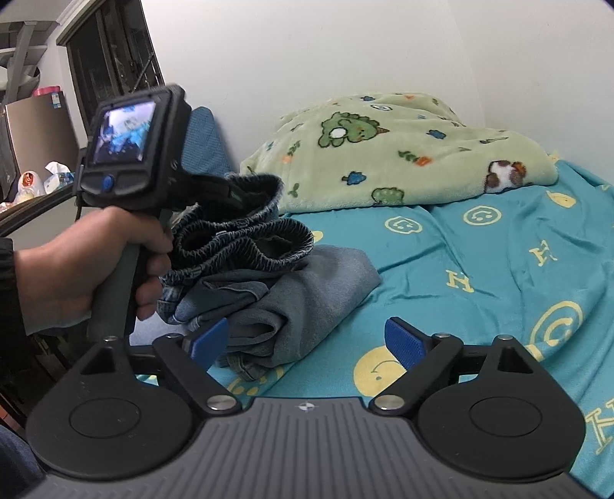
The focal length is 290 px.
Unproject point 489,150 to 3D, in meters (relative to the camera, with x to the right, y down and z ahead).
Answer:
(0.402, -0.221, 0.515)

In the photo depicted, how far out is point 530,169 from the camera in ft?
1.438

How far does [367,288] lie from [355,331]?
0.061 meters

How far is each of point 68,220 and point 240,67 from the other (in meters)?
1.002

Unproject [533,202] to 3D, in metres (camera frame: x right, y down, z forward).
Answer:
(0.378, -0.079, 0.368)

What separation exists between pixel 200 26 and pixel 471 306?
1568mm

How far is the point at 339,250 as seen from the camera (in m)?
0.361

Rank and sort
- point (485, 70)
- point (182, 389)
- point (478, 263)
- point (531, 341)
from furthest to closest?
point (485, 70) > point (478, 263) > point (531, 341) > point (182, 389)

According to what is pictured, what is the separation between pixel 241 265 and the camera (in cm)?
29.8

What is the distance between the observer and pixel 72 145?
54.82 inches

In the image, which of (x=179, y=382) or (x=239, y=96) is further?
(x=239, y=96)

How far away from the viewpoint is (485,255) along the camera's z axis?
354 mm

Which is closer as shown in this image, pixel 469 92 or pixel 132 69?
pixel 469 92

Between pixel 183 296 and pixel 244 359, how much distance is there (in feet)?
0.292

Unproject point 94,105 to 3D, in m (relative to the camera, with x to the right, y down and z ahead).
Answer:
(-1.518, -1.020, 1.404)

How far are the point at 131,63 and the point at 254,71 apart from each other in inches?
36.83

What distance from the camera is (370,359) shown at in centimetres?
25.5

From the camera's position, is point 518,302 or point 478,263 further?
point 478,263

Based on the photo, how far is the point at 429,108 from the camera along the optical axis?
0.932 m

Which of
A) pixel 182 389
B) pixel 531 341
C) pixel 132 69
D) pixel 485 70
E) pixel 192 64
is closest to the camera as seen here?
pixel 182 389

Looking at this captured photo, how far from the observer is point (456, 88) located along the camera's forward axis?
0.996 meters

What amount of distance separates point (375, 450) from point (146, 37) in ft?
6.549

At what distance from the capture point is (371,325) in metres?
0.296
